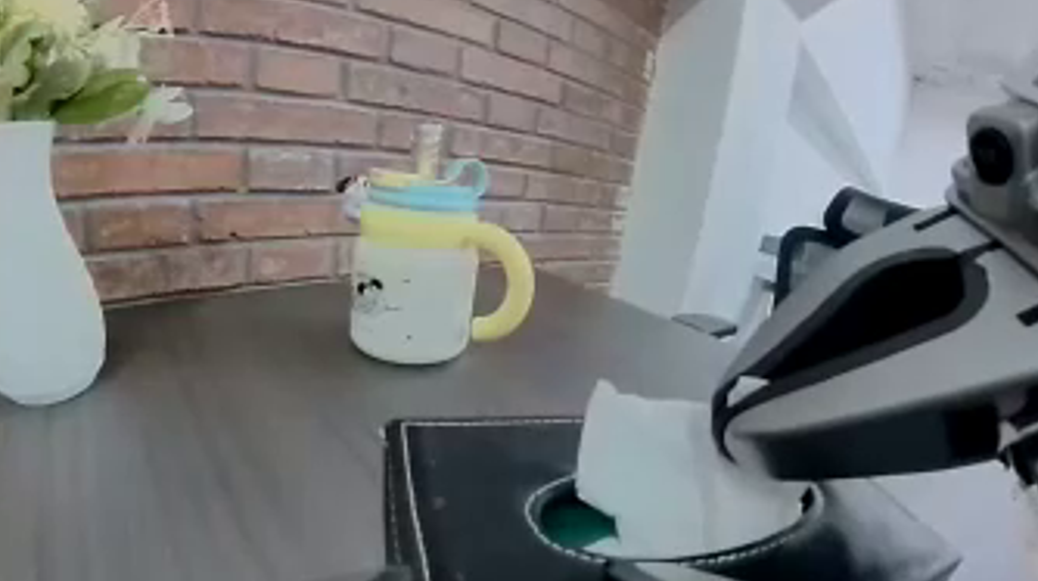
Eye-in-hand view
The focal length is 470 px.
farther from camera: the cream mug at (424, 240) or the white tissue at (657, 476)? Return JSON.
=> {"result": "cream mug"}
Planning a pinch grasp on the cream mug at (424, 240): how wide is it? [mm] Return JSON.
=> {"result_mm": 154}
